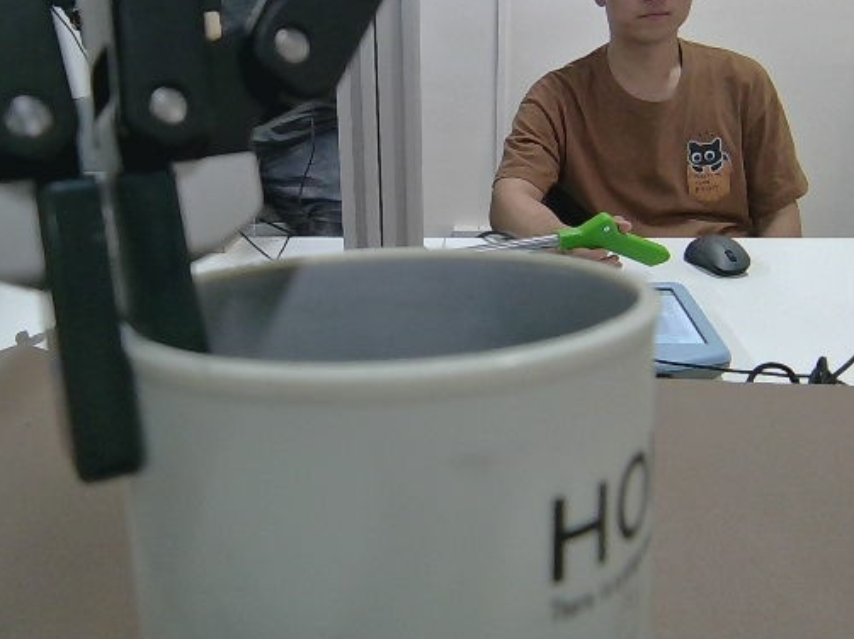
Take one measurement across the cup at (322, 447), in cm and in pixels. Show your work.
Physical size ≈ 7.0 cm
Endpoints: (147, 447), (649, 447)
Size in pixels = 649 − 147 = 502 px
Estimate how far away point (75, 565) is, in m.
0.47
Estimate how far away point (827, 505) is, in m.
0.48
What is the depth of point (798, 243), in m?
1.24
